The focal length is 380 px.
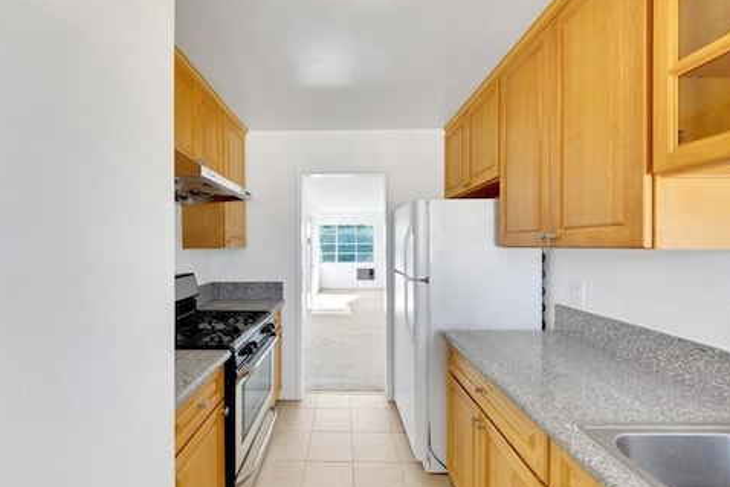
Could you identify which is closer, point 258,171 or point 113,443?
point 113,443

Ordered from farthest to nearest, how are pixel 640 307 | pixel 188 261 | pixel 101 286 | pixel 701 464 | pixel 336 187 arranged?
1. pixel 336 187
2. pixel 188 261
3. pixel 640 307
4. pixel 701 464
5. pixel 101 286

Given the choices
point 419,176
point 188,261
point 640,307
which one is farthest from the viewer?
point 419,176

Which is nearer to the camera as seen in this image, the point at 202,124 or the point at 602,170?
the point at 602,170

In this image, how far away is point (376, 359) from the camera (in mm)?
4520

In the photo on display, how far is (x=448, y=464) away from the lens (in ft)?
7.29

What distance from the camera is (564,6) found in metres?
1.55

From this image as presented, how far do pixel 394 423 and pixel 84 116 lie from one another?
2.91 meters

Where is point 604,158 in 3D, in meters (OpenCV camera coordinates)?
(0.80, -0.29, 1.36)

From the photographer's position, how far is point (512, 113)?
2016mm

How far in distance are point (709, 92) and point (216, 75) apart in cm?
216

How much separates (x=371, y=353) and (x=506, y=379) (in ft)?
11.3

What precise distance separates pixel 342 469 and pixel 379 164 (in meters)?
2.32

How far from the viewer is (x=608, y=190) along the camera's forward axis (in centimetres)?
134

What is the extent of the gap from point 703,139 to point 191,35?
195cm

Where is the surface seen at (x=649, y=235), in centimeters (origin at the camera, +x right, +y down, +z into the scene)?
(84, -2, 120)

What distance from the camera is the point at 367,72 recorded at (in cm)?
218

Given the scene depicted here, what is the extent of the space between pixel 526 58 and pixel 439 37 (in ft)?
1.39

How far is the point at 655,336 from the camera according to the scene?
155cm

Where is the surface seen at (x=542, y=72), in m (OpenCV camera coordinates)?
(0.76, -0.74, 1.71)

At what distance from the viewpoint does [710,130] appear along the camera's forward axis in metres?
1.05

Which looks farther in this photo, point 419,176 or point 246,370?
point 419,176

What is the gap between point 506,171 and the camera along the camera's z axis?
211 centimetres
